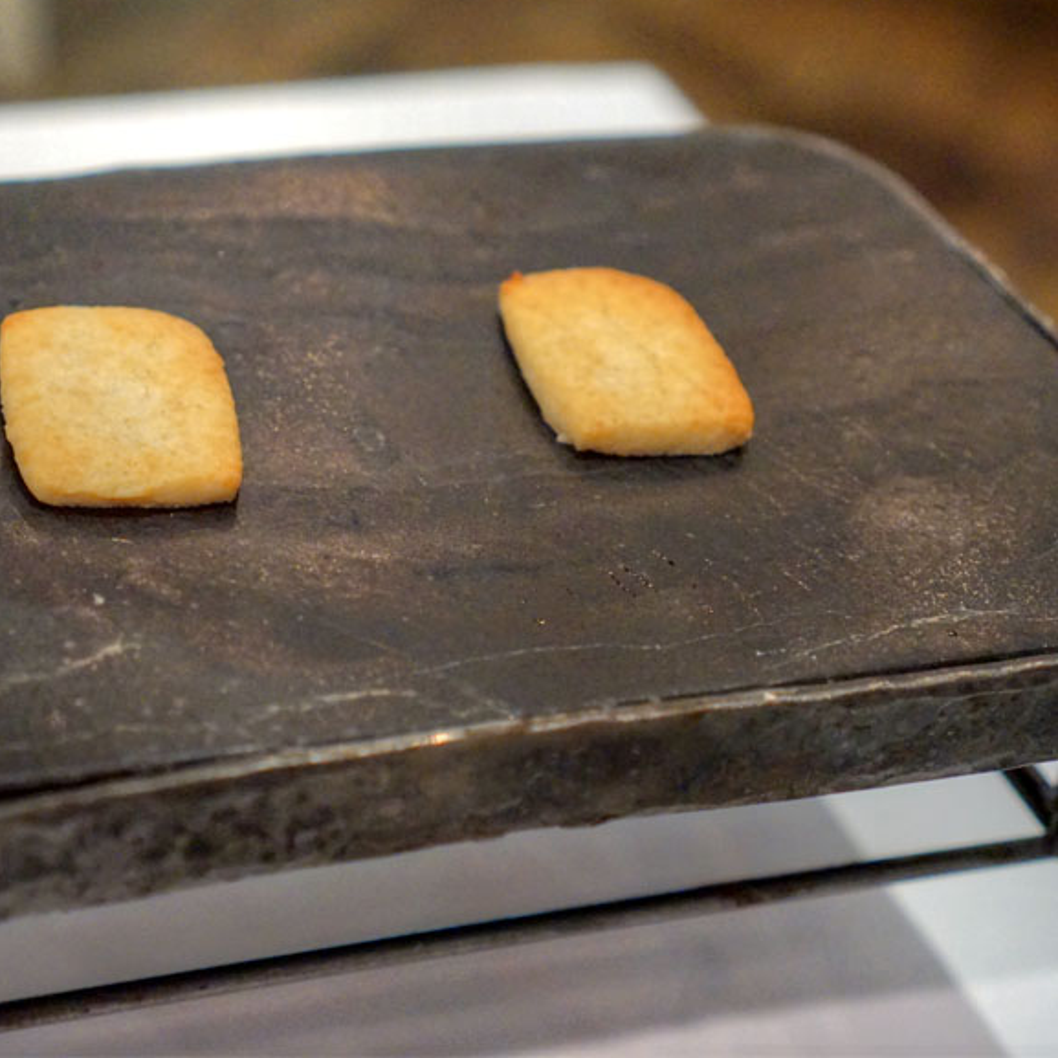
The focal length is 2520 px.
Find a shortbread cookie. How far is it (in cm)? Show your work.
Pixel: (624, 363)
Endpoints: (501, 292), (747, 437)
Size in the image = √((747 − 501)² + (437 − 292)²) = 286 px
True size ≈ 4.2 cm
Depth = focal length × true size / size in the image = 2520 × 4.2 / 286 = 37.0 cm
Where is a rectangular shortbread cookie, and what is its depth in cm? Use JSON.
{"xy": [118, 407], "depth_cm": 35.5}
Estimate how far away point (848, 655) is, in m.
0.330
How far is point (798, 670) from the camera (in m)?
0.328
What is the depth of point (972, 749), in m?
0.336
